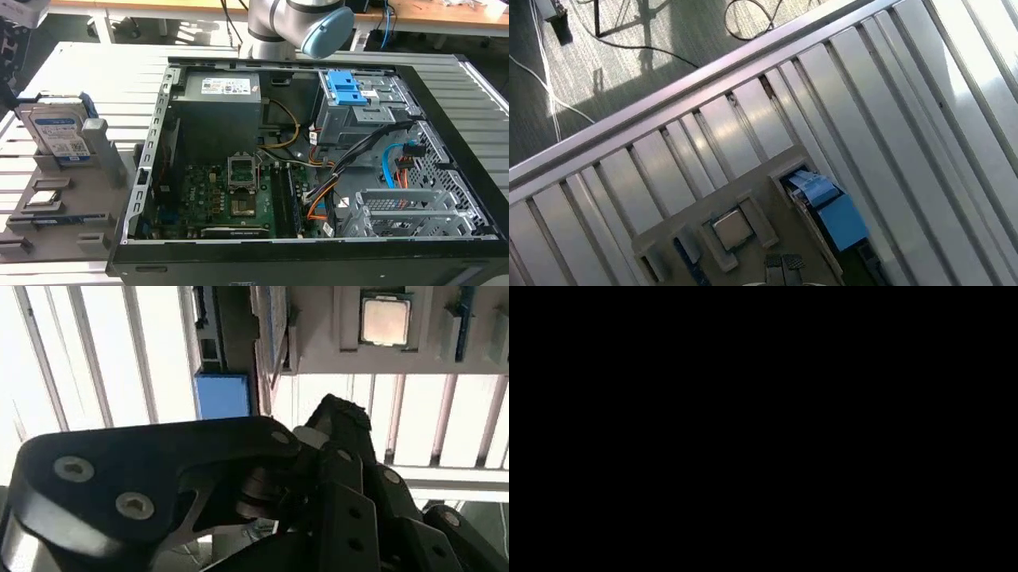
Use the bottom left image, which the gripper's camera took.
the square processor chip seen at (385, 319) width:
31 millimetres
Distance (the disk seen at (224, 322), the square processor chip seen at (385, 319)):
162 millimetres
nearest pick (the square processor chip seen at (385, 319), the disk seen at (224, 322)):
The disk
